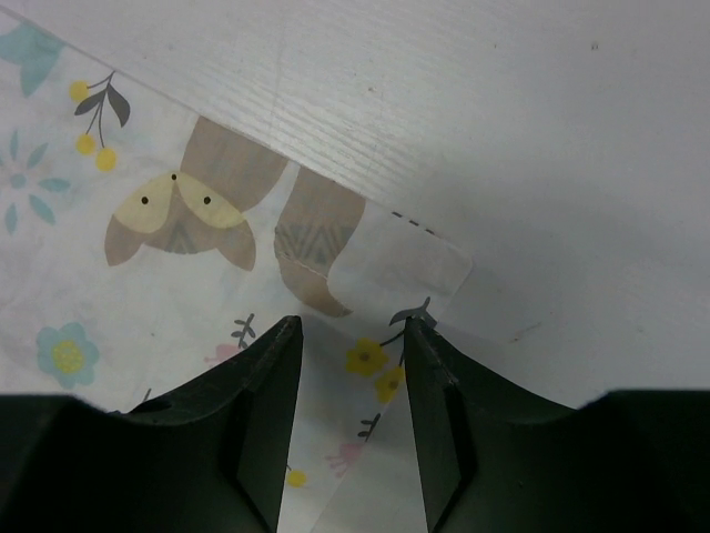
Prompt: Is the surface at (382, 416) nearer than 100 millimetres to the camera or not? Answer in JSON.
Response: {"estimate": false}

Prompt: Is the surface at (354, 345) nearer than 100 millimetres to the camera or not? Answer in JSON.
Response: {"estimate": false}

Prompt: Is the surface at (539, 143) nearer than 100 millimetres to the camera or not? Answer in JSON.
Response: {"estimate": false}

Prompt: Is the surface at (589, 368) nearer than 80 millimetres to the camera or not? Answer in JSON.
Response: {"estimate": false}

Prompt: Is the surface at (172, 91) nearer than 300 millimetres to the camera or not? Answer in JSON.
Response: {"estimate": true}

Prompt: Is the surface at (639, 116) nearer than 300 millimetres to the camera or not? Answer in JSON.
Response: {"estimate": true}

